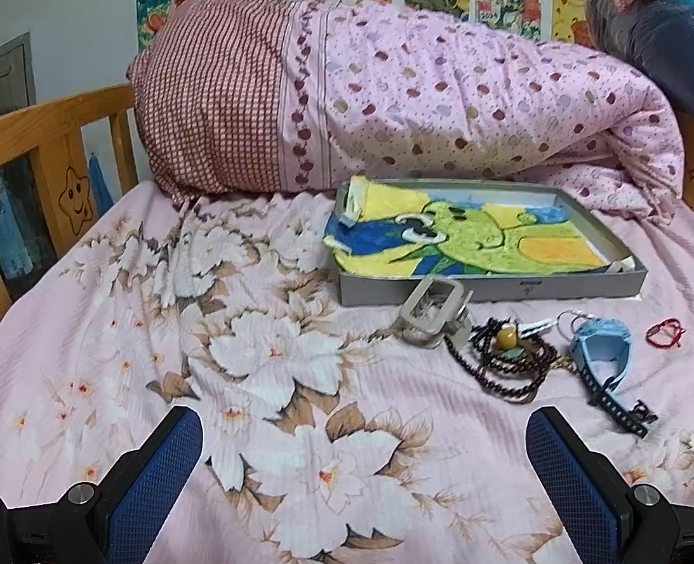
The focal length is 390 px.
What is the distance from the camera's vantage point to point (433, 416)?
0.800 feet

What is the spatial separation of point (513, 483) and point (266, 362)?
0.646ft

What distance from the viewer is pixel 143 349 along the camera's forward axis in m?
0.273

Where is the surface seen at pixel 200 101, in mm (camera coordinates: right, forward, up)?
(-212, 495, 263)

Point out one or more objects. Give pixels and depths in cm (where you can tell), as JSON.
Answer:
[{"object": "rolled pink spotted quilt", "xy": [422, 99], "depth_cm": 49.9}, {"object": "yellow bead", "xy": [507, 336], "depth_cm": 29.5}, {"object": "shallow grey tray", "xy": [492, 286], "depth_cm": 34.8}, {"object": "silver metal watch", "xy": [435, 312], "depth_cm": 31.0}, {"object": "dark strap", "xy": [606, 354], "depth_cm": 27.9}, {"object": "small red string bracelet", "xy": [667, 331]}]

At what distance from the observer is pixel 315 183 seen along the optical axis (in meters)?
0.564

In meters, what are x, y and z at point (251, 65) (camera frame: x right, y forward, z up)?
(-0.144, 0.506, 0.322)

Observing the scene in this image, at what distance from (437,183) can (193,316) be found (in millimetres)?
391

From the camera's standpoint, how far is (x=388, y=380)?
0.271 meters

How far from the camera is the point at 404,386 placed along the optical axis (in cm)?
26.6

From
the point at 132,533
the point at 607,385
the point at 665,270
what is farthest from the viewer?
the point at 665,270

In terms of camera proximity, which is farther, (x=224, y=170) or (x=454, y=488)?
(x=224, y=170)

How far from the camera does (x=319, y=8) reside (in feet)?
1.869

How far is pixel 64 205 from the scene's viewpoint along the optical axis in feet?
1.433

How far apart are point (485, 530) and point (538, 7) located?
150.5cm

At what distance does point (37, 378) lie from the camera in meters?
0.248

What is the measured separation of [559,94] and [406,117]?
23.6 centimetres

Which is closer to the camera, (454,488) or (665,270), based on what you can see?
(454,488)
